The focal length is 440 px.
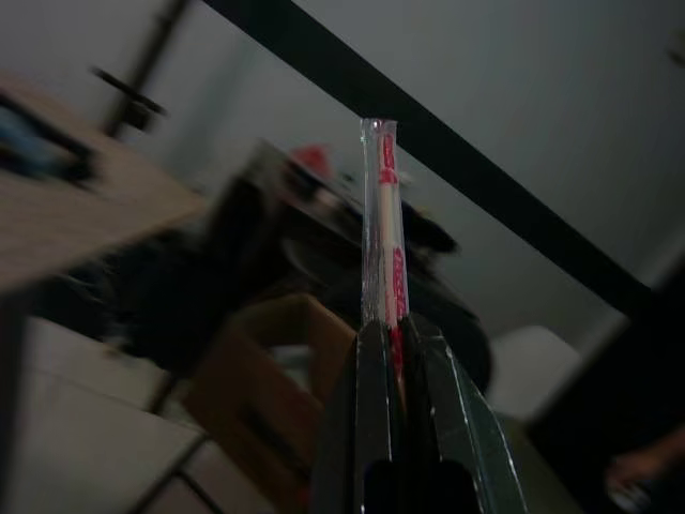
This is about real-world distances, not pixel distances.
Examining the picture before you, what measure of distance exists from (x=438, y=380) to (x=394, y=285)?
0.038 metres

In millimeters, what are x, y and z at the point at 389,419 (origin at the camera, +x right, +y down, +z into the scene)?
(7, 27, 71)

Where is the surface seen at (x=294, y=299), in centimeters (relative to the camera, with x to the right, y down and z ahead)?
(-10.1, 8.4, 85.6)

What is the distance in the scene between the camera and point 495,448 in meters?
0.068

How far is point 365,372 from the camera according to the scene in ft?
0.271

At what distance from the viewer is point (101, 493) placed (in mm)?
842

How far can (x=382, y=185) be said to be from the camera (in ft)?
0.441

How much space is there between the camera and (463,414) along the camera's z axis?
0.073 metres

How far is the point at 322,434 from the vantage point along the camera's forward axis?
0.246 feet

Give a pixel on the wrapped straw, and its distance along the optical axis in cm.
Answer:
(382, 230), 12.6 cm

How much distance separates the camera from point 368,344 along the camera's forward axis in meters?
0.091

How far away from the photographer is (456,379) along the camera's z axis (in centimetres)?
8.0
